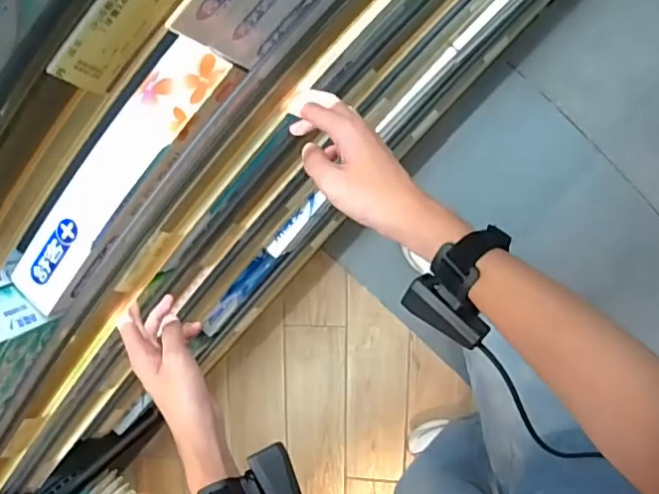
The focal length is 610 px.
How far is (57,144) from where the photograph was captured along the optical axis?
0.243m

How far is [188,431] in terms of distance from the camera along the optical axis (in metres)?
0.489

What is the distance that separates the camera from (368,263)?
134.6 centimetres

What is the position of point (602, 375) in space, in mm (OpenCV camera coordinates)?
(165, 72, 335)

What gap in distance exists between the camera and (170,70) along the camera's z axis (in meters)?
0.396

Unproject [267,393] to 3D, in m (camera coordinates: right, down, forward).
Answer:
(-0.149, 0.348, 1.430)

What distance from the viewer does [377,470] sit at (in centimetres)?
140.5

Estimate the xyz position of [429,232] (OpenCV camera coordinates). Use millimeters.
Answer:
(73, -11, 443)

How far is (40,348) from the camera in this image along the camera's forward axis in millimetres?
462

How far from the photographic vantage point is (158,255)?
0.500 meters

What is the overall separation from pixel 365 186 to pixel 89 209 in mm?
204

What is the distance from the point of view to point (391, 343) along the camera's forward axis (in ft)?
4.503

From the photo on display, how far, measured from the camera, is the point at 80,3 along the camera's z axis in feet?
0.652

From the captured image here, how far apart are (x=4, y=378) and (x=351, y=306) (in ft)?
3.269
